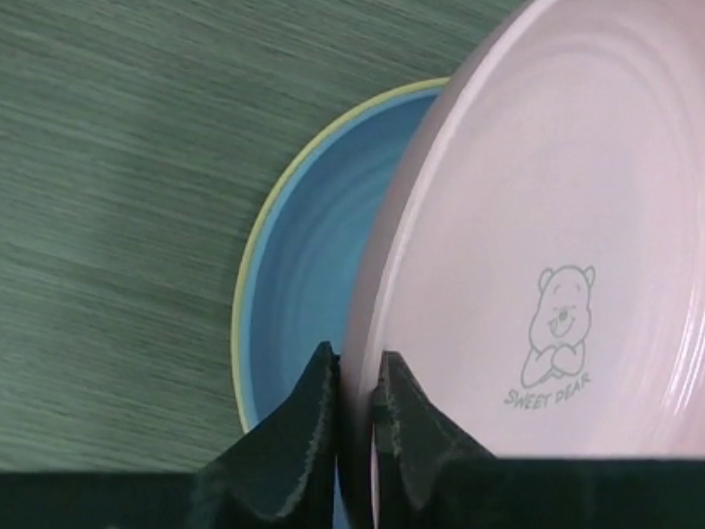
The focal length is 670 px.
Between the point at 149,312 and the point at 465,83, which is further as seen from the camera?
the point at 149,312

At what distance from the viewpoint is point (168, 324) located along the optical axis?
0.240 metres

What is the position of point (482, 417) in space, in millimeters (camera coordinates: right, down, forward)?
(36, 42, 182)

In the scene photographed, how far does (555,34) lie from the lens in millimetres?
161

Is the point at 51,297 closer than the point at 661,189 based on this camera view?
No

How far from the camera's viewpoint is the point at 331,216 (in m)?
0.233

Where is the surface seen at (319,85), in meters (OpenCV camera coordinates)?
(-0.013, -0.071, 0.269)

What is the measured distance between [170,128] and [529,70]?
0.144 metres

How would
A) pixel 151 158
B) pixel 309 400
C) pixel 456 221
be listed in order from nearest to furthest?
pixel 309 400 → pixel 456 221 → pixel 151 158

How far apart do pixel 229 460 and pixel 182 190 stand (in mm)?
178

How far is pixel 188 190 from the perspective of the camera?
0.250 m

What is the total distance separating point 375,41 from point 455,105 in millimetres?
165

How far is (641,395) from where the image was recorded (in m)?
0.225

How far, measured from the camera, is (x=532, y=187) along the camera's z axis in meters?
0.175

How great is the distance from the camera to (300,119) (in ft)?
0.868

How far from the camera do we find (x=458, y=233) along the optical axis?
0.531ft

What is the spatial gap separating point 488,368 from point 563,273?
37mm

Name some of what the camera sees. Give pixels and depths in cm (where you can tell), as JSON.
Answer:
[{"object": "pink plate", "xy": [595, 234], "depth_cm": 19.5}, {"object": "light blue plate", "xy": [299, 243], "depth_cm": 22.2}, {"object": "orange-yellow plate", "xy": [244, 258]}]
